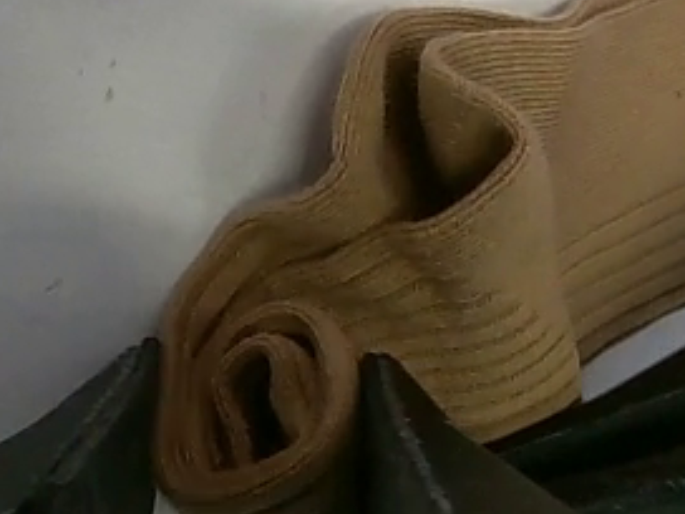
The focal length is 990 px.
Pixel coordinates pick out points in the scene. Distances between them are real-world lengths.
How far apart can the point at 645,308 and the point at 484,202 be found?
0.076m

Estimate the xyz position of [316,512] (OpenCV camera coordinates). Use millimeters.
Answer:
(-4, 36, 137)

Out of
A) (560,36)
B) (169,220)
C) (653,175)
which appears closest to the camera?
(169,220)

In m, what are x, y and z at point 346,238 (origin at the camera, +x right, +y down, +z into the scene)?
(0.000, -0.003, 0.156)

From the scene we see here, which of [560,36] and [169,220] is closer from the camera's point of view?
[169,220]

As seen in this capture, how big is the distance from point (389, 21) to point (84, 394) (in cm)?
7.5

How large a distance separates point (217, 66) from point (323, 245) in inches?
1.28

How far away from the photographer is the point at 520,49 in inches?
6.64

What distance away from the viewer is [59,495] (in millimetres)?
89

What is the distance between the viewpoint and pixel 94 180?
13.6 cm

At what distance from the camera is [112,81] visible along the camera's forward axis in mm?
133

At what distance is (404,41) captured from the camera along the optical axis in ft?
0.512

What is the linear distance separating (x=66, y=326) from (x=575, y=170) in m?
0.101

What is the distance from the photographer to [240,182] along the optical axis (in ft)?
0.497

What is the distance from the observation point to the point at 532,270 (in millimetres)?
165

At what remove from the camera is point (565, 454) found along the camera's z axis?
0.178m

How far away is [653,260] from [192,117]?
0.111m

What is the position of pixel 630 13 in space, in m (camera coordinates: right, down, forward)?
(0.053, -0.045, 0.185)

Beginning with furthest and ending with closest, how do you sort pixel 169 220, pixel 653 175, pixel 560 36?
pixel 653 175 → pixel 560 36 → pixel 169 220

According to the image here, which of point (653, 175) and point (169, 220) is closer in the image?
point (169, 220)

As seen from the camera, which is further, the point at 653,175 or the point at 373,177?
the point at 653,175

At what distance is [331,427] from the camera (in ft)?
0.446

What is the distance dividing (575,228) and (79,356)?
0.331 feet
